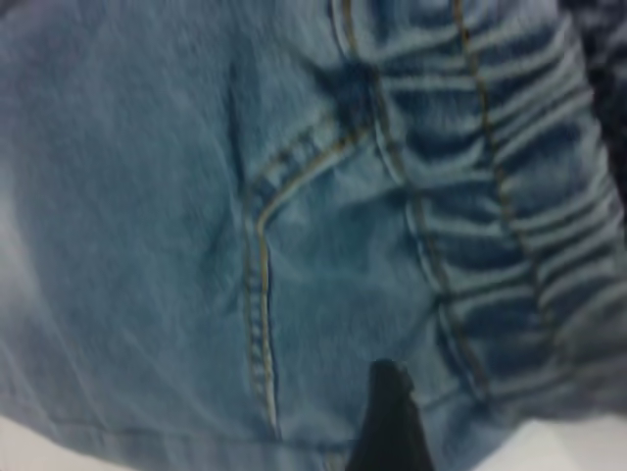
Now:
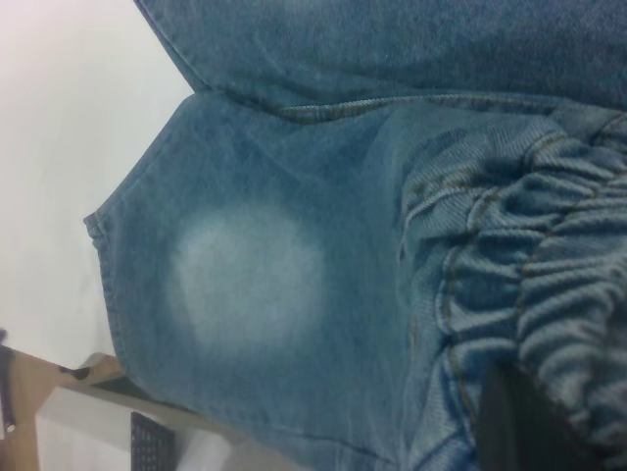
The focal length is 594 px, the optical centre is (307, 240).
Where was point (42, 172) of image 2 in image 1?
out of view
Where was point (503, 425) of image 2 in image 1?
on the gripper
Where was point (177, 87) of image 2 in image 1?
out of view
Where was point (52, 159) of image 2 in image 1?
out of view
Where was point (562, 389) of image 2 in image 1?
on the gripper
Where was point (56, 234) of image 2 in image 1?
out of view
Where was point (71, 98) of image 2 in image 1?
out of view
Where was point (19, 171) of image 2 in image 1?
out of view
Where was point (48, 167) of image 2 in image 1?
out of view
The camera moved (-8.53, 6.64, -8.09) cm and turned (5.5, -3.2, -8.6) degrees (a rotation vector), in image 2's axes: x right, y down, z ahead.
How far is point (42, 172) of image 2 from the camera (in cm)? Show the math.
In image 1: out of view, so can't triangulate
Depth ≈ 61.1 cm
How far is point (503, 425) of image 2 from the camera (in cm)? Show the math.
In image 1: it moves with the camera, so can't triangulate
Depth ≈ 9.4 cm
